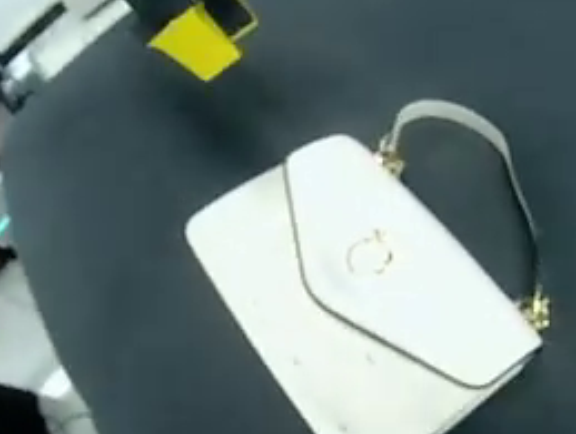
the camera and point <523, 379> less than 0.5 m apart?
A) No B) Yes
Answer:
B
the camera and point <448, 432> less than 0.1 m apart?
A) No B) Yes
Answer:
A
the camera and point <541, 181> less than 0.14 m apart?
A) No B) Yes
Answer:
A
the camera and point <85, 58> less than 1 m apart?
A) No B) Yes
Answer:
B
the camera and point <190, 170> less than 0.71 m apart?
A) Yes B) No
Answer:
A
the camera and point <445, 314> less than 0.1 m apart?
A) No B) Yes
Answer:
A
